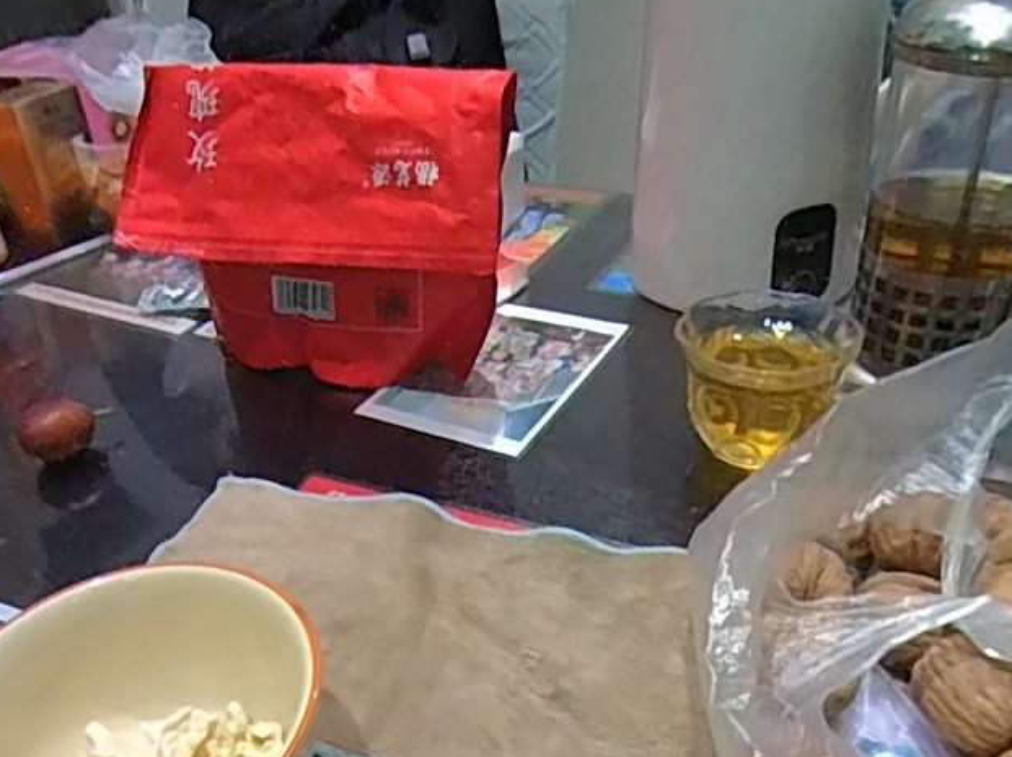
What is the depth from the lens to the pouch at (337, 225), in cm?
49.1
